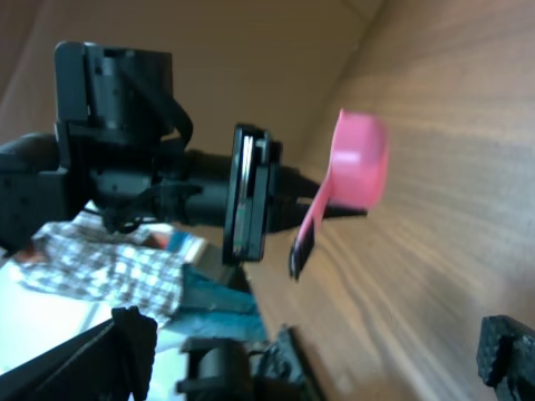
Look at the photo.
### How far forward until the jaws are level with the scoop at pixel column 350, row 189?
About 15.7 centimetres

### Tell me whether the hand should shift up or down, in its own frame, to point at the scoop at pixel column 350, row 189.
Down

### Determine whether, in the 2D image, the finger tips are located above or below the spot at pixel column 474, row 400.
Above

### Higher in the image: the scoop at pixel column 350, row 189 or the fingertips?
The scoop at pixel column 350, row 189

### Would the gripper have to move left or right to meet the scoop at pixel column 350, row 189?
Right

